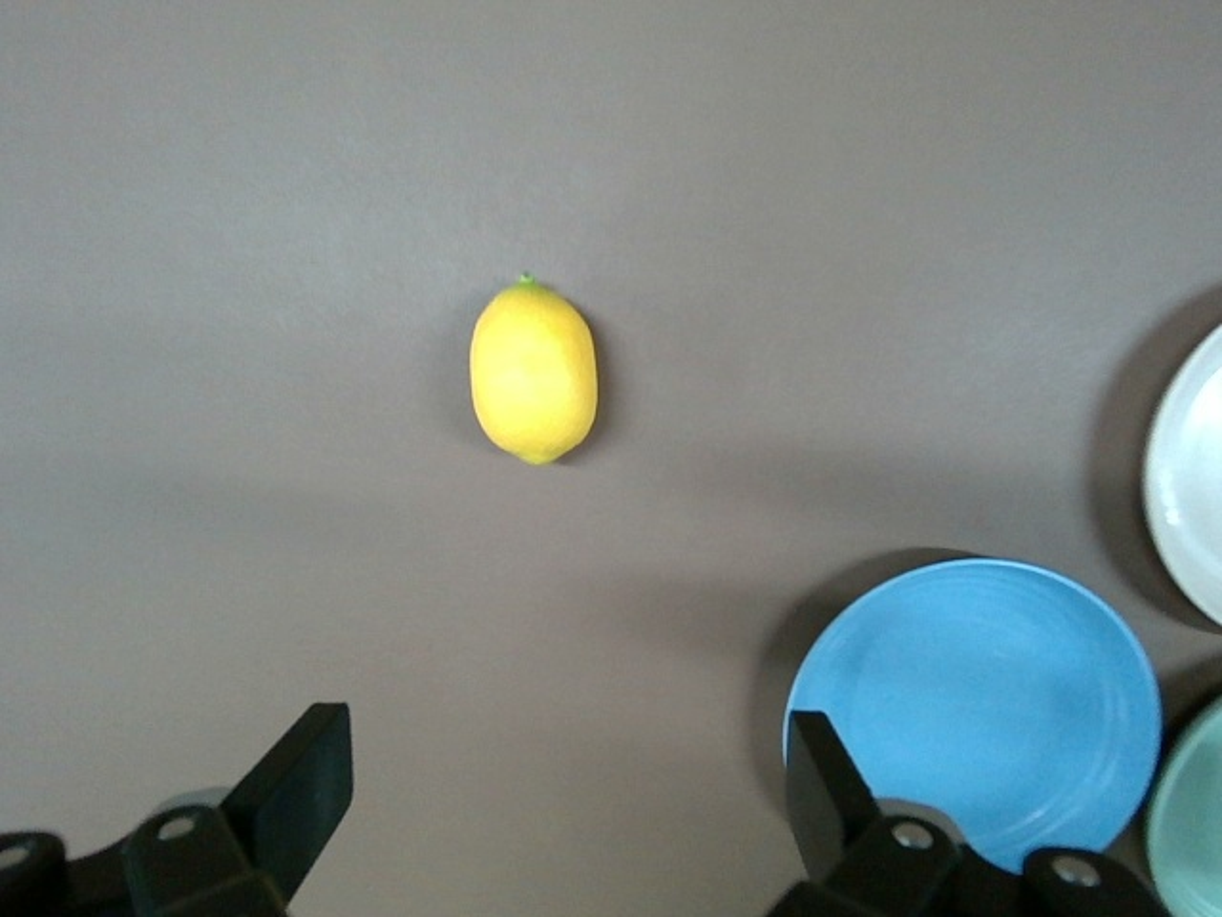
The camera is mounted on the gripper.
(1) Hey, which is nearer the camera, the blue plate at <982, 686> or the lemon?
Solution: lemon
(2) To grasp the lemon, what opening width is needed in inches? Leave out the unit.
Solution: 2.4
